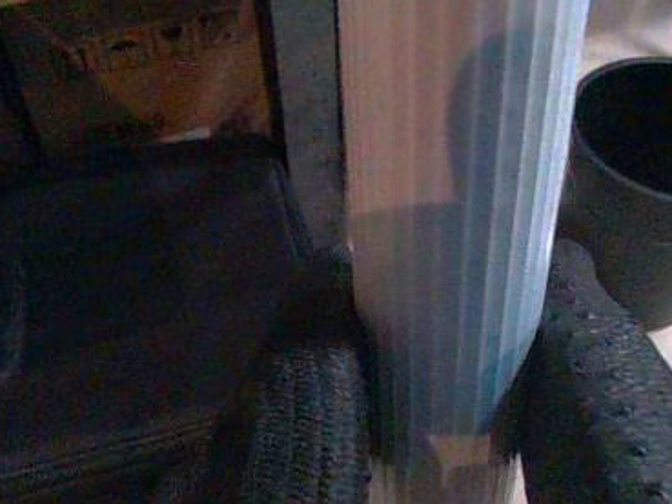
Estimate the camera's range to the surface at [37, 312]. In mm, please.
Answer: 716 mm
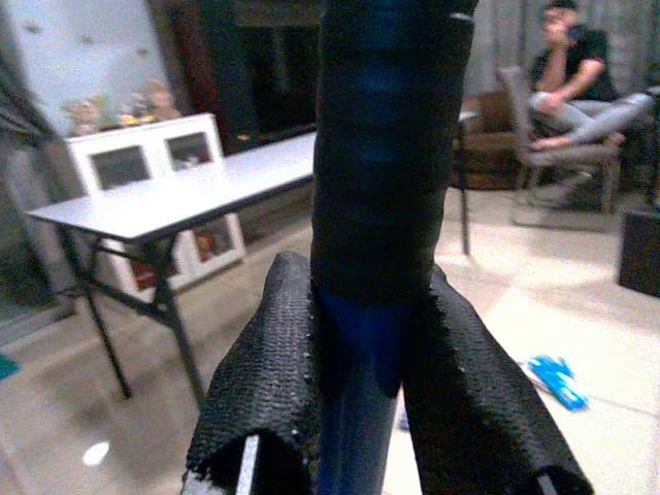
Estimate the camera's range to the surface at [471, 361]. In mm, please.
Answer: 65 mm
